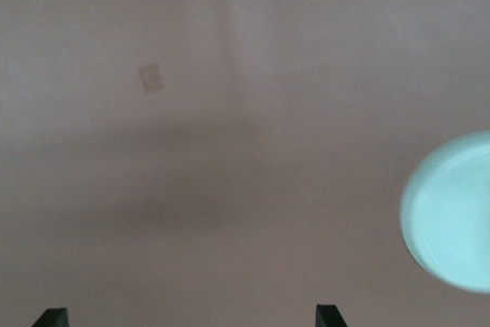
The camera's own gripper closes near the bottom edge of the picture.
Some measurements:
Project the fingertip-to-pale mint-green plate at (480, 202) vector onto the approach axis: how long is it in mm? Leave out the unit. Answer: 277
Could you tell me how far to the left or right the pale mint-green plate at (480, 202) is from the fingers in mm? Answer: right by 288
